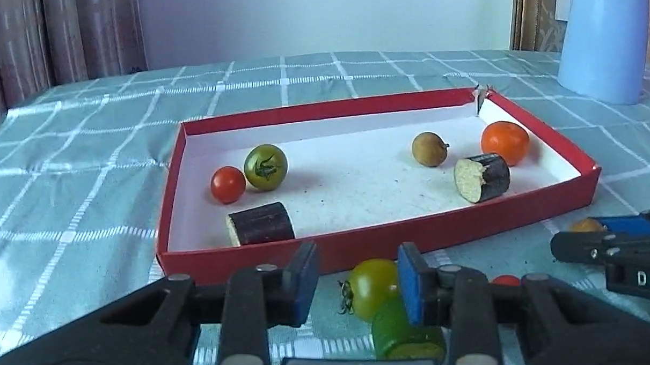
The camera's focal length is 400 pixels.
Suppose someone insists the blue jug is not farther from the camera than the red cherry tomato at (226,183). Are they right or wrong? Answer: wrong
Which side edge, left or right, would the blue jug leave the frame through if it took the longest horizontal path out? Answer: left
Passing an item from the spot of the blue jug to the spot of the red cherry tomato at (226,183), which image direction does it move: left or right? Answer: left
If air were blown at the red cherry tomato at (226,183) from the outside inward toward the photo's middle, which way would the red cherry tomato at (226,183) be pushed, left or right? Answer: right
